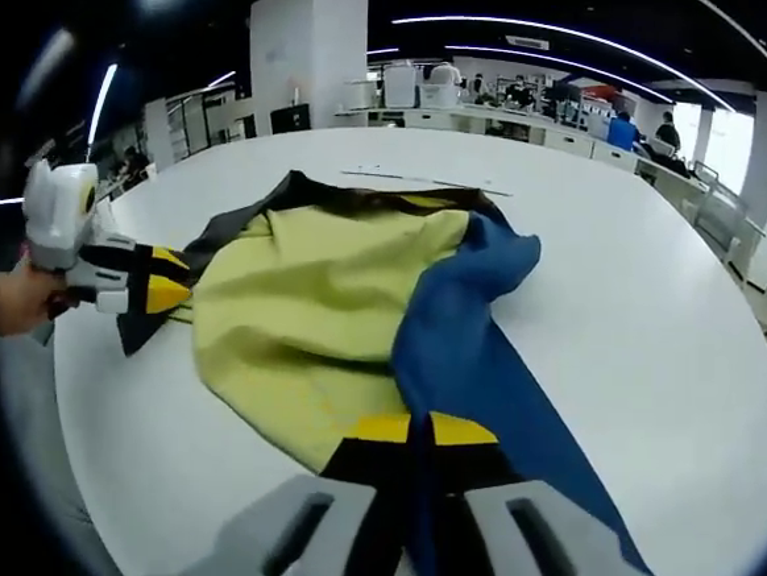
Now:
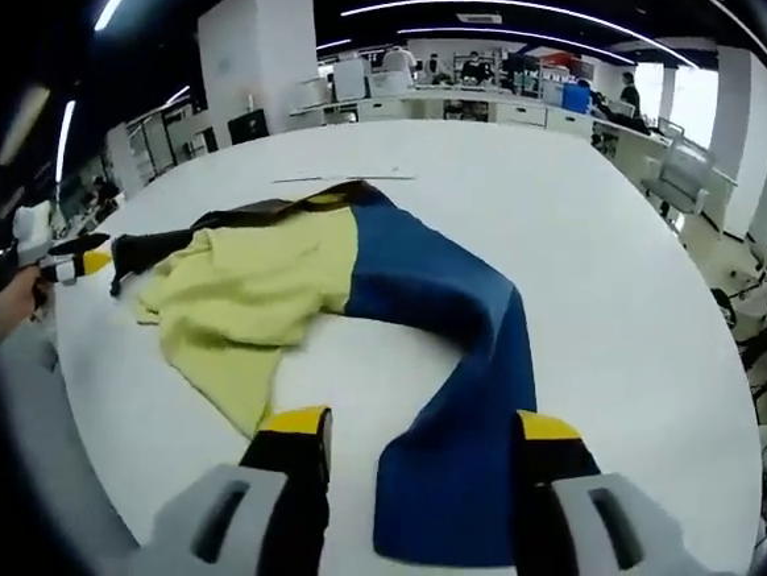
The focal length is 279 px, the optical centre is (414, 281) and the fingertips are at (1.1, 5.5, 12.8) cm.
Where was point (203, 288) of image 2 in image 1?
[256, 281]
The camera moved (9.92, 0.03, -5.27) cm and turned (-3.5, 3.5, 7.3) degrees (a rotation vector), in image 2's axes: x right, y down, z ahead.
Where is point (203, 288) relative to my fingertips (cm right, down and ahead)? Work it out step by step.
Same point in image 1: (256, 281)
Lens distortion: too large to triangulate
Depth ≈ 23.1 cm
Right of the camera ≈ -22.1 cm
Down from the camera ≈ 0.7 cm
From the fingertips = (right, down, depth) − fingertips = (-22.1, 0.7, 23.1) − (1.1, 5.5, 12.8) = (-23.2, -4.8, 10.3) cm
Between the fingers? no
